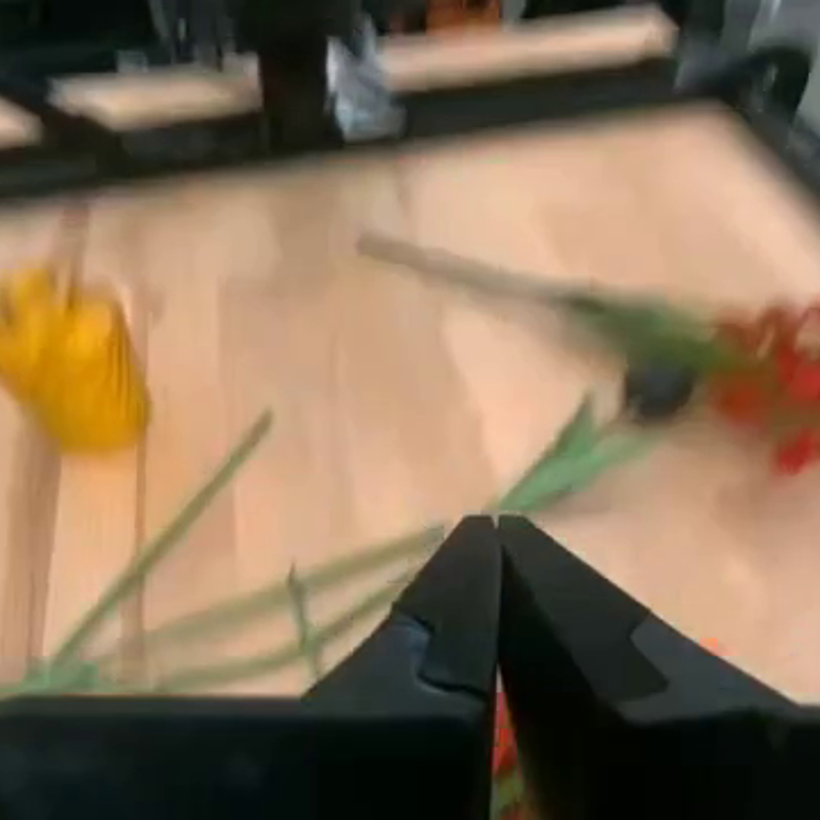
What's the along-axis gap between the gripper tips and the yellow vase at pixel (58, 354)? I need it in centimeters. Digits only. 25.2
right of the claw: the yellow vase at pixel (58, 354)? nope
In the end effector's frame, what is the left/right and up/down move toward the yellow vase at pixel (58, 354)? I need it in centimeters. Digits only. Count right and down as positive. [-19.5, 4.4]
